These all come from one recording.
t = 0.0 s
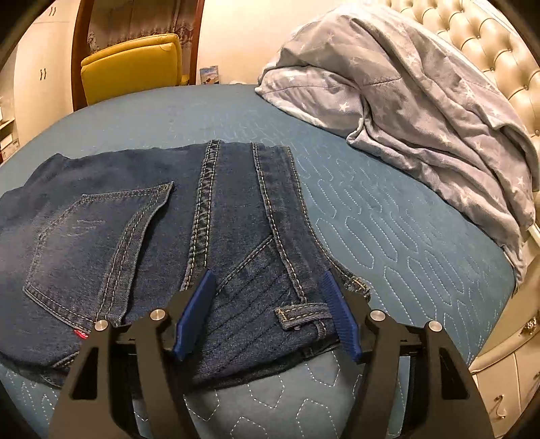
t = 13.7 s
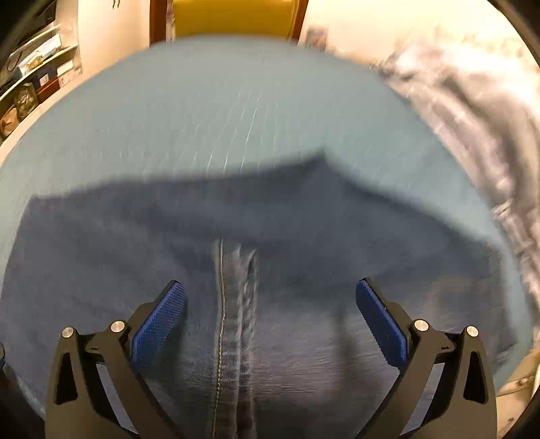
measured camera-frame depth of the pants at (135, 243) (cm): 13
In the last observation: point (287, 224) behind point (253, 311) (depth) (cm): 4
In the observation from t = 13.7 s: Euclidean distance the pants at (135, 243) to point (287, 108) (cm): 31
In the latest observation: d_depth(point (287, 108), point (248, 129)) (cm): 5
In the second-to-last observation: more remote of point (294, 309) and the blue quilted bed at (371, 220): blue quilted bed at (371, 220)
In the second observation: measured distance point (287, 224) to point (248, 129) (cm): 18
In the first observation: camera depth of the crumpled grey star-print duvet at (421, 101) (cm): 27
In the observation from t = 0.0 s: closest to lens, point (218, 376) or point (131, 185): point (218, 376)
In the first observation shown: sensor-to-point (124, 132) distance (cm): 34
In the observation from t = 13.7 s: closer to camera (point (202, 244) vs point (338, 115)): point (202, 244)
